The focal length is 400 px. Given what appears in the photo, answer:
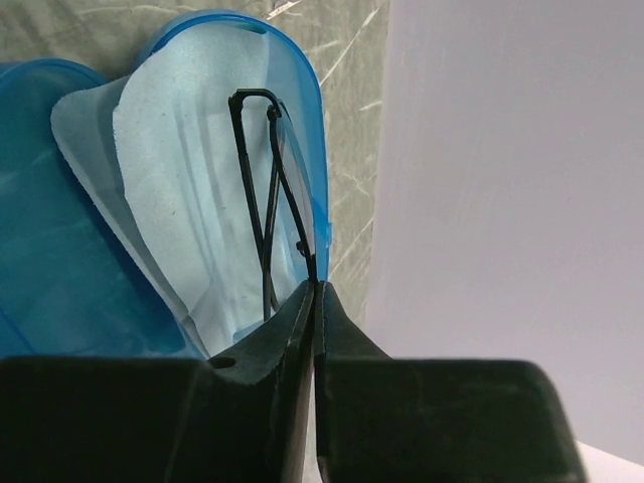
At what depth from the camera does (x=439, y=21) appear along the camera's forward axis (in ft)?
1.141

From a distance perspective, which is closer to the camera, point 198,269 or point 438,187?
point 198,269

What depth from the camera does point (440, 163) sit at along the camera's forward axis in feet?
1.437

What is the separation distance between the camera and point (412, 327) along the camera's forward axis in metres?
0.644

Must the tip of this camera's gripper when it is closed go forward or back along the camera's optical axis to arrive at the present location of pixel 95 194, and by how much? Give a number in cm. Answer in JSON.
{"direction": "back", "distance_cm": 3.8}

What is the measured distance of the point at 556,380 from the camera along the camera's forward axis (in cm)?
57.4

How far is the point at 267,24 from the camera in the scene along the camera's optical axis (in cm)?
15.9

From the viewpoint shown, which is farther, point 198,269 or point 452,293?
point 452,293

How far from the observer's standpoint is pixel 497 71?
0.354m

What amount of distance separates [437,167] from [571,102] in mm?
140

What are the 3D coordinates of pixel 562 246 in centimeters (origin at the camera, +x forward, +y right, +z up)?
(43.6, 25.9, -0.8)

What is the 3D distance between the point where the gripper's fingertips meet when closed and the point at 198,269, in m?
0.047

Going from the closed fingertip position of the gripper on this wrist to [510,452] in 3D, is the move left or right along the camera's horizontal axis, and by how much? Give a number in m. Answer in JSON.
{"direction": "right", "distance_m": 0.019}

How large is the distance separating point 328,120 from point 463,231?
0.921ft

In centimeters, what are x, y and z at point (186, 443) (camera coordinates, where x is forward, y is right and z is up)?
(3.0, -1.1, -1.6)

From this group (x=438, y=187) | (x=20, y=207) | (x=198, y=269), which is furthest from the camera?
(x=438, y=187)

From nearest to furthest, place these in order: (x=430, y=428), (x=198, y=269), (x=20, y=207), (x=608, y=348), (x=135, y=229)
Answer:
1. (x=430, y=428)
2. (x=20, y=207)
3. (x=135, y=229)
4. (x=198, y=269)
5. (x=608, y=348)

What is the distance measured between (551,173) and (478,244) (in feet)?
0.408

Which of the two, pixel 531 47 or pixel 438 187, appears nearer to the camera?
pixel 531 47

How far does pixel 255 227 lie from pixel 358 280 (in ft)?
1.121

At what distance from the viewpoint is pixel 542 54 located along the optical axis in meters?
0.331

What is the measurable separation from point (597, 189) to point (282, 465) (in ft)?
1.385

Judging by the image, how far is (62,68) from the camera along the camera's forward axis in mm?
95

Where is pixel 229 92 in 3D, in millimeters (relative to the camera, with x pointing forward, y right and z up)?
(149, -38, 56)

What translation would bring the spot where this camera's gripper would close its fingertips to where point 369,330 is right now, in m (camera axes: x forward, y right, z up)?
(0.550, 0.076, -0.143)

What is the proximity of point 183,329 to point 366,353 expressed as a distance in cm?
11.0

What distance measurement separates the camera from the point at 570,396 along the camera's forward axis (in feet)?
1.903
